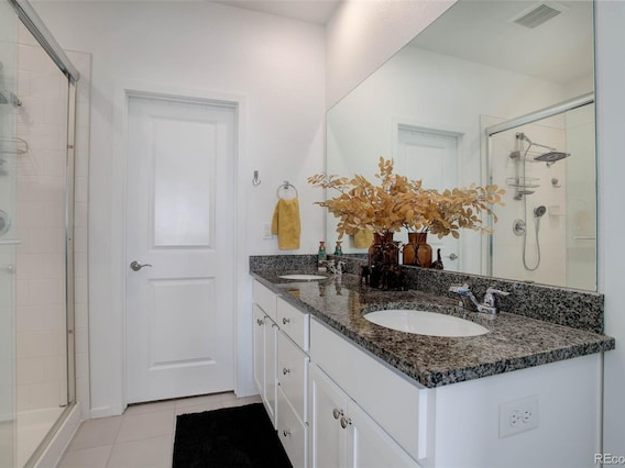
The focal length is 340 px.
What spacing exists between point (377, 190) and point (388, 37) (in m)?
0.92

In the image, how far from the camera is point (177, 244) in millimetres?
2222

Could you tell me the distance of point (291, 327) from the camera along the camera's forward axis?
1.43m

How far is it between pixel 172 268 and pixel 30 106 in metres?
1.16

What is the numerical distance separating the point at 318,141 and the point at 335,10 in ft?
2.88

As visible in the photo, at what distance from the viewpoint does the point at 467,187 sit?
1.32m

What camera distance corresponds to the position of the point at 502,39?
3.86ft

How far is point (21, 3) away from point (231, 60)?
113 cm

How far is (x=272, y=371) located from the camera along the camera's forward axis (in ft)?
5.71

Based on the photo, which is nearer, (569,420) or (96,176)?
(569,420)

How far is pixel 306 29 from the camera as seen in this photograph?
246cm

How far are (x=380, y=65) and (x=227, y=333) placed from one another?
6.33ft

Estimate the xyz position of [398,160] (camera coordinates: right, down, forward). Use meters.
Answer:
(0.44, -0.37, 1.71)

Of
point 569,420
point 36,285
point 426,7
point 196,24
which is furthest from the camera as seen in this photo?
point 196,24

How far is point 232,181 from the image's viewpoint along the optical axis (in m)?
2.34

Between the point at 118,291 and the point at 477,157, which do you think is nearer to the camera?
the point at 477,157

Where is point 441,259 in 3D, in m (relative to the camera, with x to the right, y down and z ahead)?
(0.56, 0.11, 1.45)

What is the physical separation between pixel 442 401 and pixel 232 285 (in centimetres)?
185

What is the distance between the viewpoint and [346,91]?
2216 millimetres

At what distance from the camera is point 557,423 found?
78 centimetres

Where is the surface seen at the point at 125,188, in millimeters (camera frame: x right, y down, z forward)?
(-1167, -286, 2113)

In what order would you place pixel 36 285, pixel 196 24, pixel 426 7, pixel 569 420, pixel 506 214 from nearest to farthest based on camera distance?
pixel 569 420 < pixel 506 214 < pixel 426 7 < pixel 36 285 < pixel 196 24
